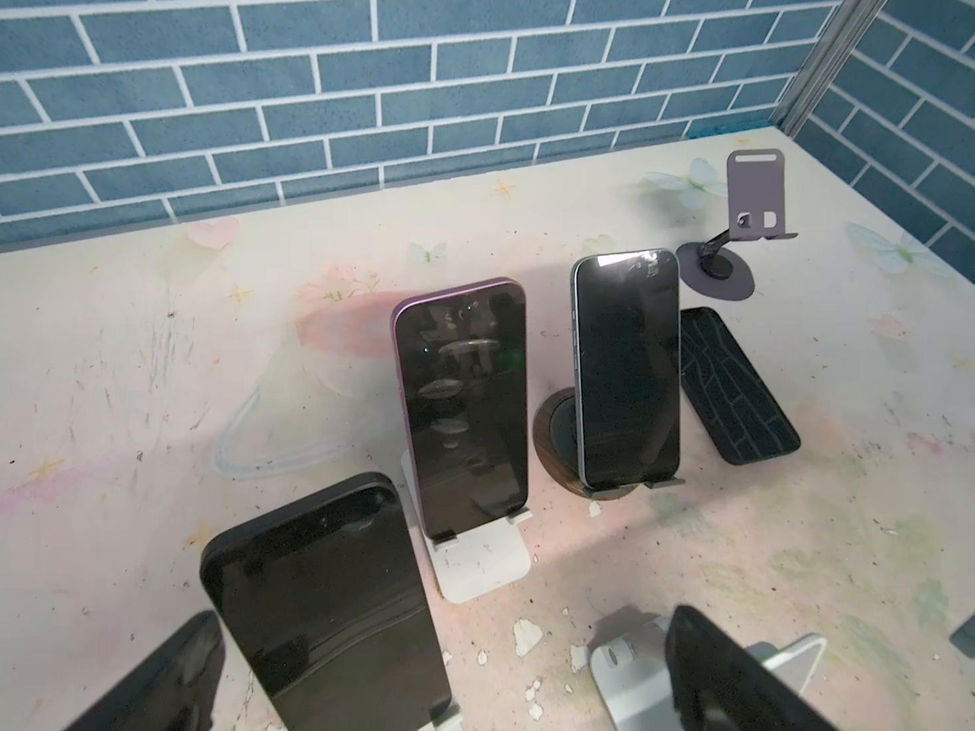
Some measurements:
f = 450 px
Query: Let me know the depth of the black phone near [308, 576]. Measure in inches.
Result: 6.5
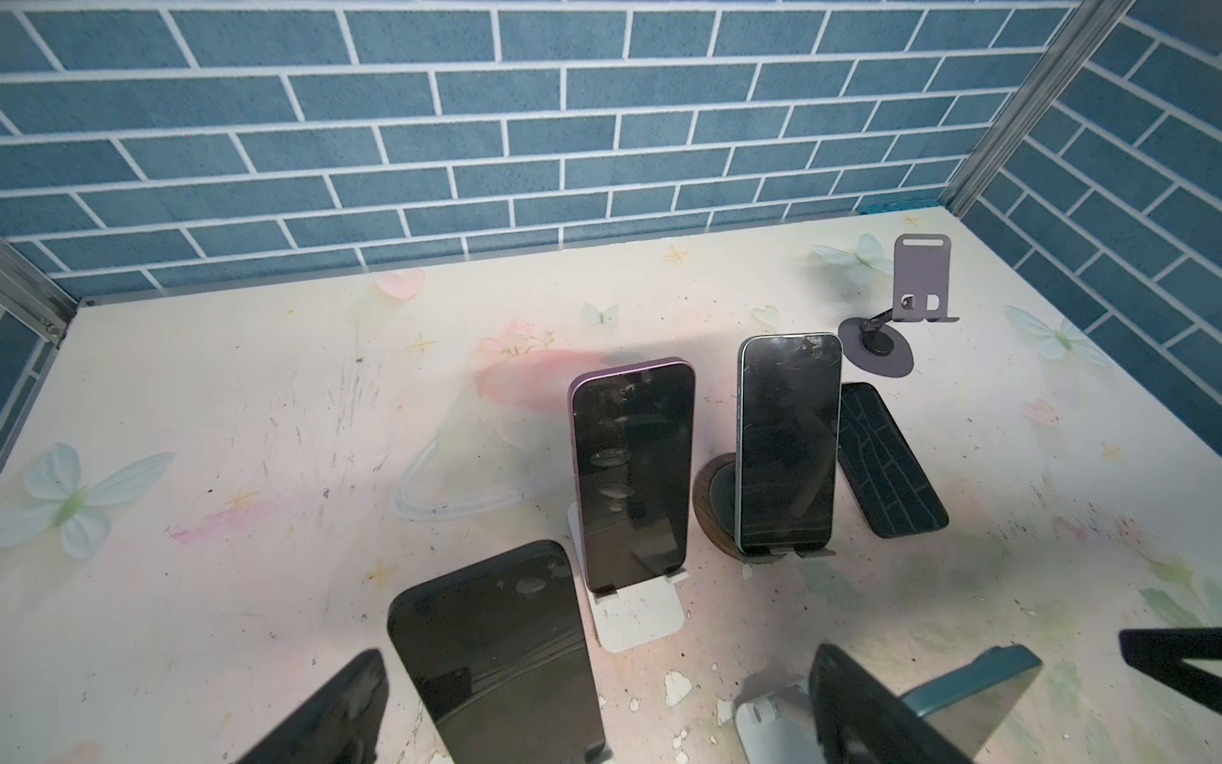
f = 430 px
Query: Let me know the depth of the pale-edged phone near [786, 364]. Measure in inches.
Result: 11.3
